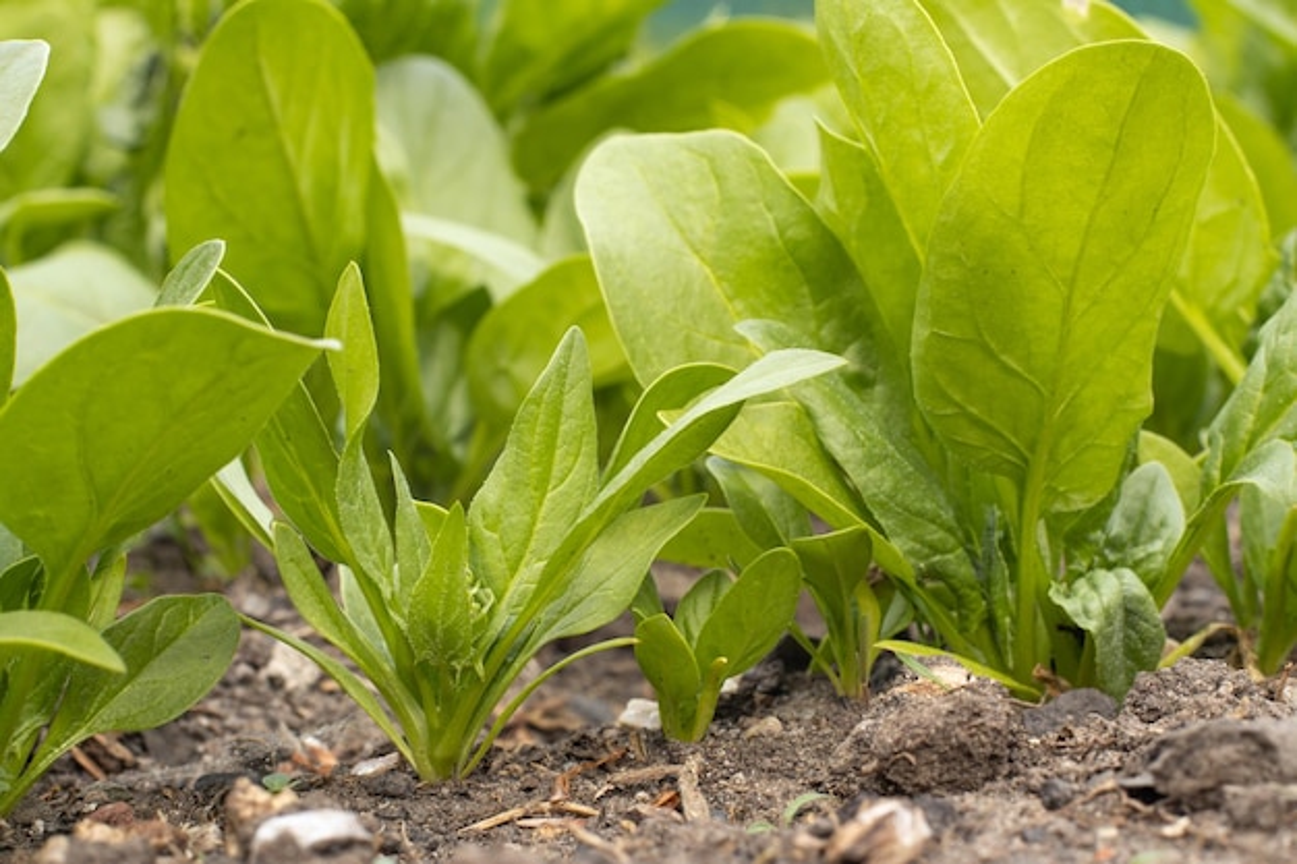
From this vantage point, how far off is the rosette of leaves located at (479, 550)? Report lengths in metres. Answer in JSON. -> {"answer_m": 0.590}
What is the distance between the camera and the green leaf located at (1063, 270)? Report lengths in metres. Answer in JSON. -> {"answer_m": 0.569}
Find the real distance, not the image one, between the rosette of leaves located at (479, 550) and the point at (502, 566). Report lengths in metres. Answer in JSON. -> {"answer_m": 0.007}
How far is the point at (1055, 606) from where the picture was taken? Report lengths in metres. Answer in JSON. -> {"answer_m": 0.615}
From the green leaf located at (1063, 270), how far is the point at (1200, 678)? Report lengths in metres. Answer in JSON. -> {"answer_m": 0.105}
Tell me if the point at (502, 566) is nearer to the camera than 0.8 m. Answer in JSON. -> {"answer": true}
